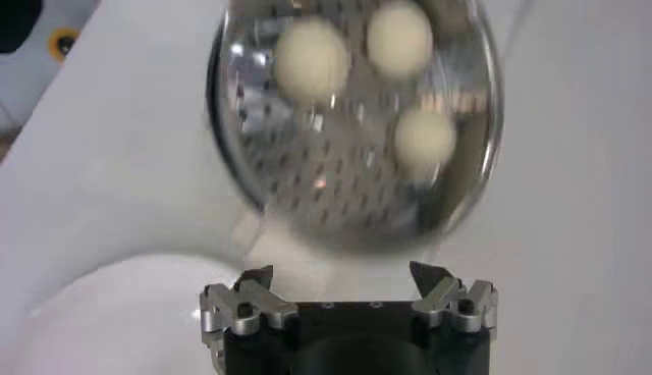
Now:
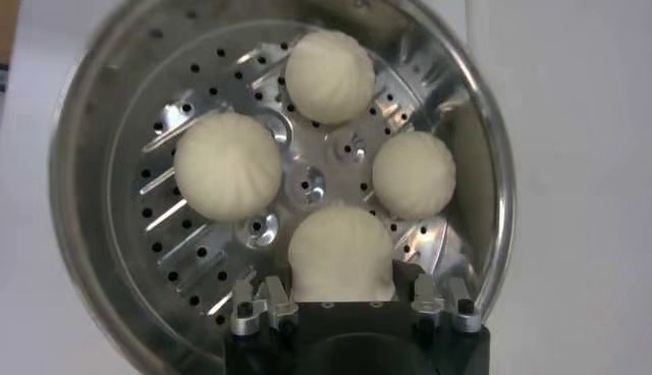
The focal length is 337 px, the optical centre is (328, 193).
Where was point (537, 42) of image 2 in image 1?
[544, 99]
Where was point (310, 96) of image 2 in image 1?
[384, 44]
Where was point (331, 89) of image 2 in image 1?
[402, 46]
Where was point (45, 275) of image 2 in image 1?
[110, 90]
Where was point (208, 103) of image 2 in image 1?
[312, 14]
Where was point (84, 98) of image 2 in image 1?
out of view
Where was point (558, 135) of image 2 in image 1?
[529, 171]
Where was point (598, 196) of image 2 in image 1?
[537, 222]
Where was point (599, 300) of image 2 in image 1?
[506, 292]
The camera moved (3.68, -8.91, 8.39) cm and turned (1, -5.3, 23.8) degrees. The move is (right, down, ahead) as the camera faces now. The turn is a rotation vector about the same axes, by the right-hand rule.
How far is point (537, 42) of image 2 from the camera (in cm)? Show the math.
Match in image 1: (544, 99)
Lens distortion: small
Without the rotation = (544, 99) rotated by (-1, 5.3, -23.8) degrees = (528, 10)
Disparity in y = 10 − 42 = -32 px
Pixels from centre = 10 − 193 = -183 px
Depth = (focal length × move down − pixels from centre × move ahead) / disparity = (337 × (-8.91) − (-183) × 8.39) / (-32) = (-3002.67 − (-1535.37)) / (-32) = -1467.3 / (-32) = 45.9 cm
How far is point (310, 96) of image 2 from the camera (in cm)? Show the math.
Match in image 1: (384, 44)
Lens distortion: small
Without the rotation = (384, 44) rotated by (-1, 5.3, -23.8) degrees = (351, 33)
Disparity in y = 33 − 96 = -63 px
Pixels from centre = 33 − 193 = -160 px
Depth = (focal length × move down − pixels from centre × move ahead) / disparity = (337 × (-8.91) − (-160) × 8.39) / (-63) = (-3002.67 − (-1342.4)) / (-63) = -1660.27 / (-63) = 26.4 cm
